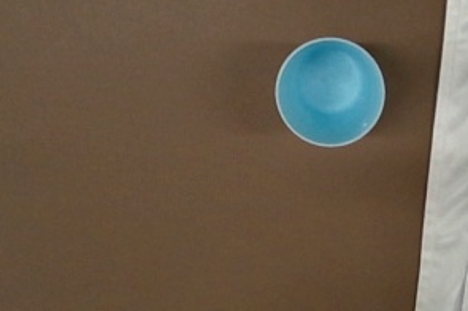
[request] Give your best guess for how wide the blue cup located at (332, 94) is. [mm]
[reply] 87 mm
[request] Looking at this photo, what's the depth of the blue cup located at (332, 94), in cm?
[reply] 51.0 cm
